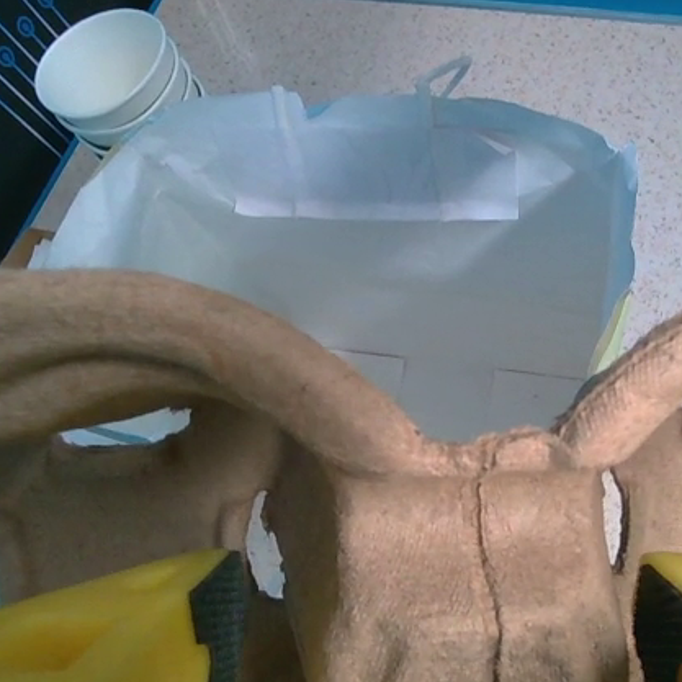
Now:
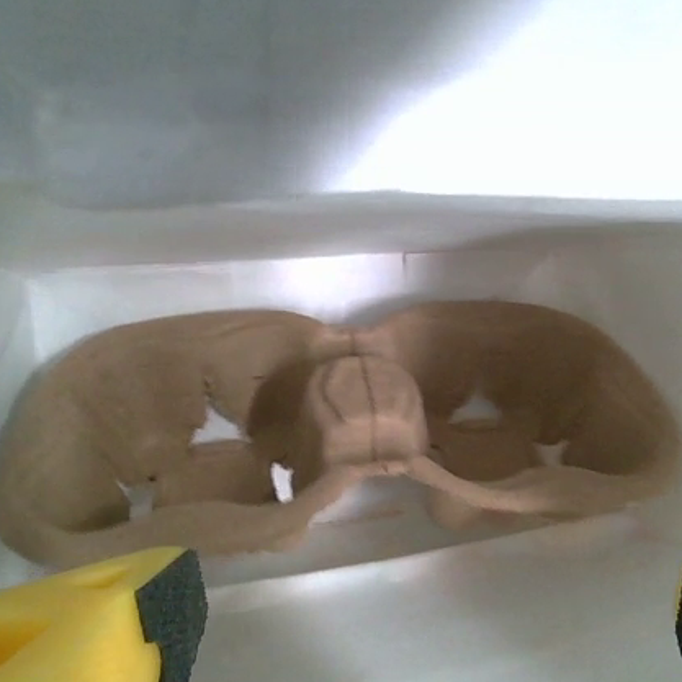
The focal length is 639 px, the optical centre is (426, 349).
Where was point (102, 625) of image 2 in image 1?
on the gripper
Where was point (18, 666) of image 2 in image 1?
on the gripper
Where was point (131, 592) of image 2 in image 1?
on the gripper
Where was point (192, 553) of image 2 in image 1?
on the gripper
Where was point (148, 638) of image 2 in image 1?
on the gripper
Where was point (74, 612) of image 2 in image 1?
on the gripper
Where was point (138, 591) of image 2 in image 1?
on the gripper
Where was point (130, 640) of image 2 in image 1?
on the gripper
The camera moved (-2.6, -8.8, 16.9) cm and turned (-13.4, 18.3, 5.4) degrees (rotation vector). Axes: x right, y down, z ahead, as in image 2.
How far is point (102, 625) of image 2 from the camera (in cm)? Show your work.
In image 1: it moves with the camera, so can't triangulate
Estimated depth ≈ 6.9 cm
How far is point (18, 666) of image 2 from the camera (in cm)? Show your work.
In image 1: it moves with the camera, so can't triangulate
Estimated depth ≈ 6.0 cm
